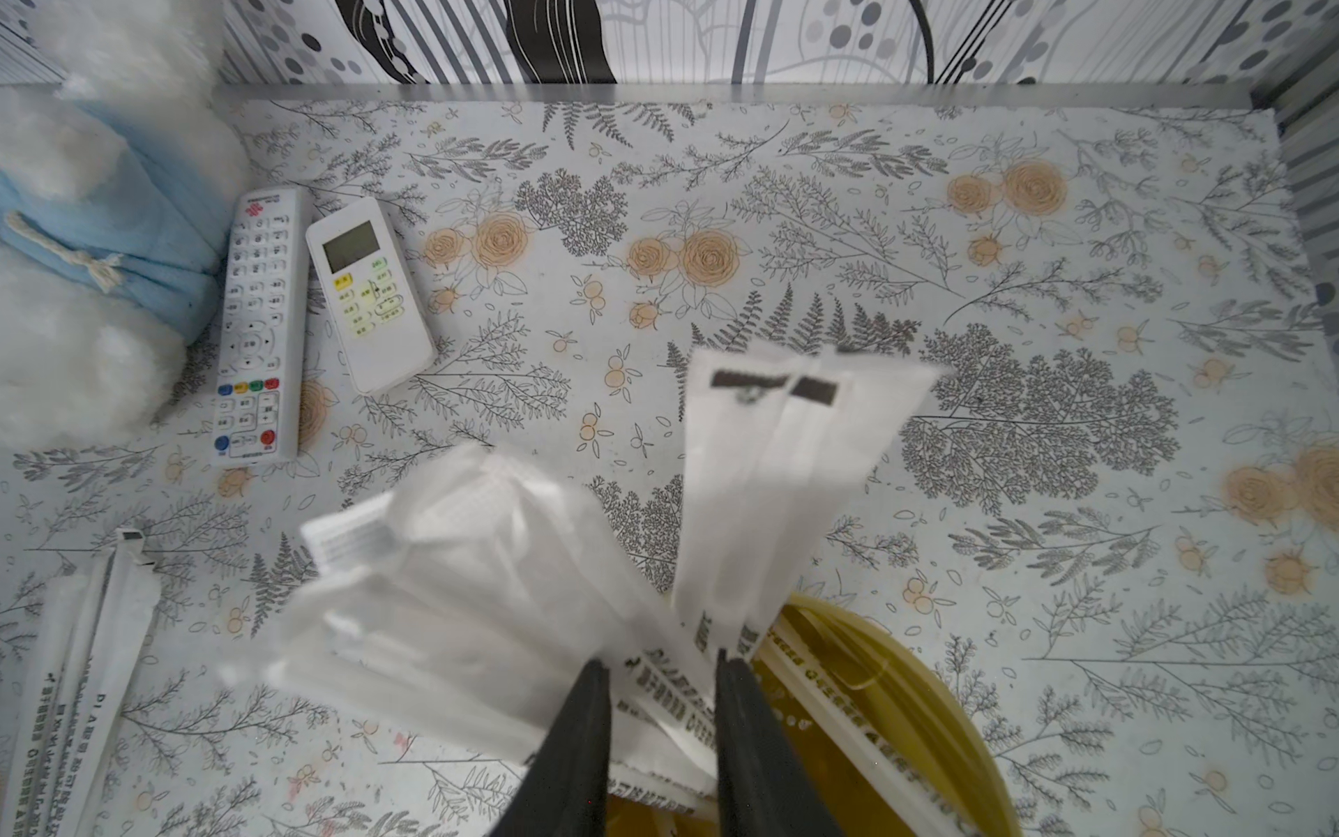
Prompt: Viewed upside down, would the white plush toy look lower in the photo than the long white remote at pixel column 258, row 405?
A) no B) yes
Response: B) yes

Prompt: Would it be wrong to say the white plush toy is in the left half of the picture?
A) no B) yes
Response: A) no

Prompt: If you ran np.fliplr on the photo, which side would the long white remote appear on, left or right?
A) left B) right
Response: B) right

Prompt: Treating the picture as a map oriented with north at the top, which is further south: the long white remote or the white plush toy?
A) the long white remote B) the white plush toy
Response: A) the long white remote

